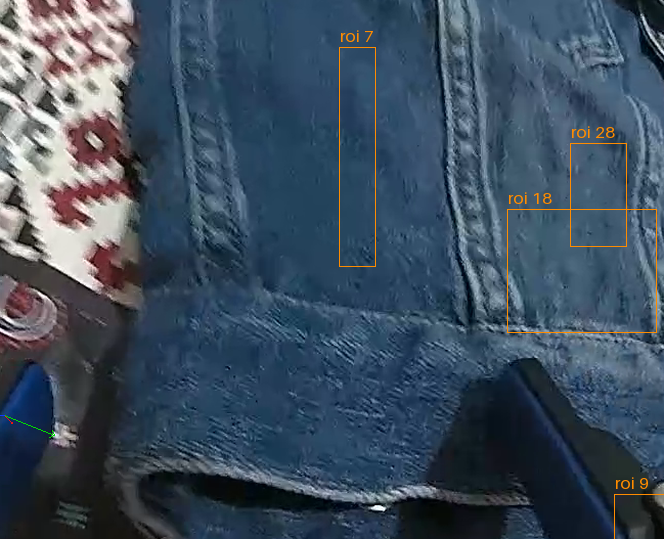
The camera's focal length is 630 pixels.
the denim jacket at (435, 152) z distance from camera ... 16 cm.
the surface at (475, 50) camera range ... 18 cm.
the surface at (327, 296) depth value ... 14 cm.
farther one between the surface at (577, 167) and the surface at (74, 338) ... The surface at (577, 167).
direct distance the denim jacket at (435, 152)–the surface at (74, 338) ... 11 cm.
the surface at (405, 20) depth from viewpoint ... 19 cm.
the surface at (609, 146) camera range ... 19 cm.
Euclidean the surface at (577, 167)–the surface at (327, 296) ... 9 cm.
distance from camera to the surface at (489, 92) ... 18 cm.
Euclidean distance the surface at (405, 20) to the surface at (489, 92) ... 4 cm.
